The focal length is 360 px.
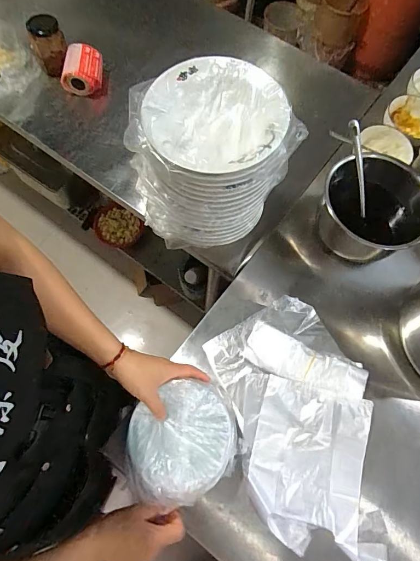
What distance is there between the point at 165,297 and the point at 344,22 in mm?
1648

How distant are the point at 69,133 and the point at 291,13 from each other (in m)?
1.714

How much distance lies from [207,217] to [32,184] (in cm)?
122.7

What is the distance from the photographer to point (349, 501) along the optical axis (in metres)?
0.553

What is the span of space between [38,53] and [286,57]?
598 mm

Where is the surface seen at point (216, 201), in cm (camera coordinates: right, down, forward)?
(0.9, -11.4, 52.1)

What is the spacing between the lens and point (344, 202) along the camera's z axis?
0.730m

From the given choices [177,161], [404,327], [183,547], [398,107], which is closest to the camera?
[177,161]

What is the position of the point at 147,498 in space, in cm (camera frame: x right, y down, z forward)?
(-8.2, 28.7, 48.0)

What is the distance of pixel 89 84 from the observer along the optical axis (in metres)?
0.818

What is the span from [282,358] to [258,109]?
1.290 feet

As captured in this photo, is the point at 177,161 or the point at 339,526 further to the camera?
the point at 339,526

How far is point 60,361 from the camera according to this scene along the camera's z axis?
0.450 meters

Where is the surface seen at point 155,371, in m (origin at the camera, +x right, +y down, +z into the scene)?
(-0.079, 0.132, 0.526)

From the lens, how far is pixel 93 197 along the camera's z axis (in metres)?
1.445

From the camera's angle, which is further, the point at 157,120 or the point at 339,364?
the point at 339,364

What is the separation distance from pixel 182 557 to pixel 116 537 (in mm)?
891

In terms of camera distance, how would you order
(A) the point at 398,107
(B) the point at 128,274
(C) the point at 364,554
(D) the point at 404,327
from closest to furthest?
(C) the point at 364,554
(D) the point at 404,327
(A) the point at 398,107
(B) the point at 128,274

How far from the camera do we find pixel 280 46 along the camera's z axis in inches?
36.87

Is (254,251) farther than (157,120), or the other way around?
(254,251)

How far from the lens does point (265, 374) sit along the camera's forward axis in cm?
60.9

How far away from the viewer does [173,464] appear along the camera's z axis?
1.581 feet

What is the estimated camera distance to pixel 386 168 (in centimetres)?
68.7
